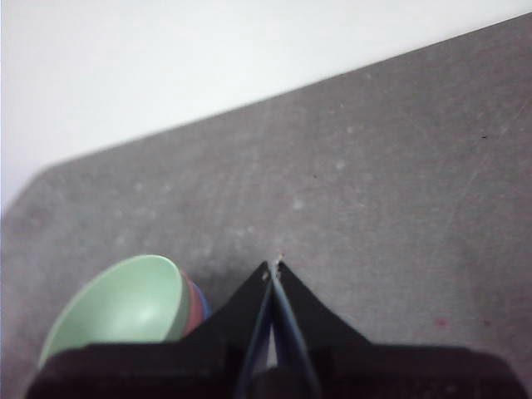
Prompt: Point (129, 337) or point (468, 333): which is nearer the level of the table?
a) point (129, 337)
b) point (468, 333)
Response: b)

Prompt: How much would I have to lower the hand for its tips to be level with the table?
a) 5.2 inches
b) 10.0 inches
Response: b)

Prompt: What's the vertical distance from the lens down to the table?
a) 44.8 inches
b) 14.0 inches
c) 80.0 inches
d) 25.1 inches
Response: b)

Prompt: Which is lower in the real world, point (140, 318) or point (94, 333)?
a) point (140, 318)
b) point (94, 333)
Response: a)

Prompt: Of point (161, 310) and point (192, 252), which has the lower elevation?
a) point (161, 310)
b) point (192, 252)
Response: b)

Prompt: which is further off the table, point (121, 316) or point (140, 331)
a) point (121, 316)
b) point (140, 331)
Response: a)

